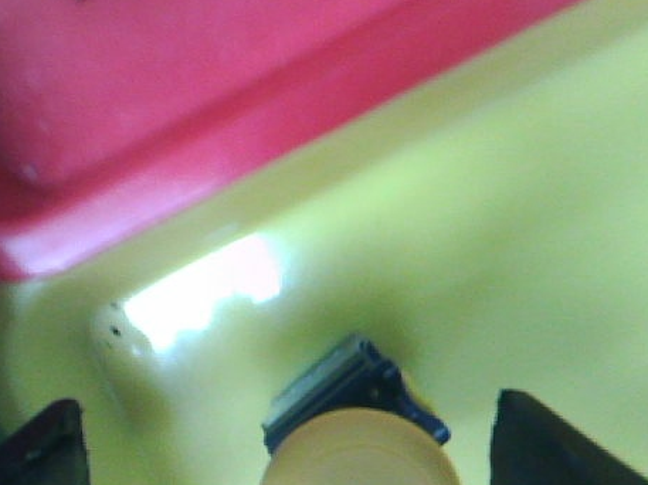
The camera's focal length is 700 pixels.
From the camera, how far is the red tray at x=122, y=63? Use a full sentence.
From the viewpoint of this photo, the red tray at x=122, y=63 is 19.9cm away.
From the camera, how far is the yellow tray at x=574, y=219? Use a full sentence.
From the viewpoint of this photo, the yellow tray at x=574, y=219 is 20.2cm away.
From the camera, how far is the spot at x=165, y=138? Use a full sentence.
From the viewpoint of this photo, the spot at x=165, y=138 is 19.1cm away.
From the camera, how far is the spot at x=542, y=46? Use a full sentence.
From the viewpoint of this photo, the spot at x=542, y=46 is 18.2cm away.
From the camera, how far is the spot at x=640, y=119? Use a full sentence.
From the viewpoint of this photo, the spot at x=640, y=119 is 20.1cm away.
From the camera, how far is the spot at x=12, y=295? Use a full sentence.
From the viewpoint of this photo, the spot at x=12, y=295 is 16.9cm away.
